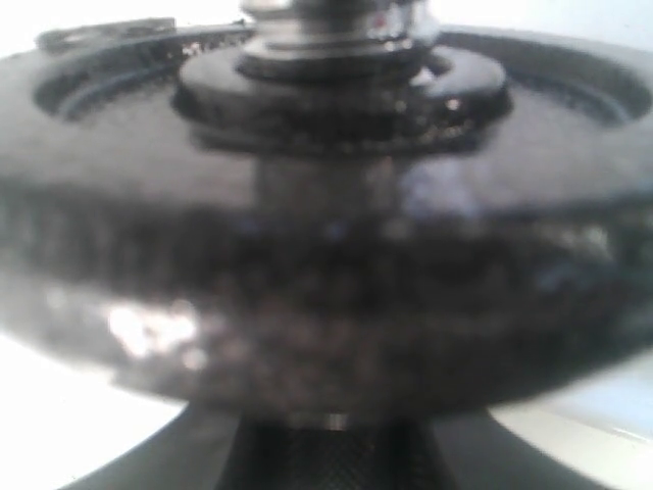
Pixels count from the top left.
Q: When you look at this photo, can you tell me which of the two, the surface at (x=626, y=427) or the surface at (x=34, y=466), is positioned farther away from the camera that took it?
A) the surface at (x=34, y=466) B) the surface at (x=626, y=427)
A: A
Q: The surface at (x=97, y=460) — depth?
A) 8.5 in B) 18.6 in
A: A
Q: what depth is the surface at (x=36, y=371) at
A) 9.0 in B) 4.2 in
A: A
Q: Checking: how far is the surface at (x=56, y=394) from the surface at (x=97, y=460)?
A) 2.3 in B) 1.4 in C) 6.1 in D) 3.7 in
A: B
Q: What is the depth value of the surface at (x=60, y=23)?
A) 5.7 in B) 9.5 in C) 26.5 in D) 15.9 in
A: B
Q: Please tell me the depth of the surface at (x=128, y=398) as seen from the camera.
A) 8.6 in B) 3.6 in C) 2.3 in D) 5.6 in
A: A
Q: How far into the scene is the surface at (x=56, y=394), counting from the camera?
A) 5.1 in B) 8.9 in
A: B
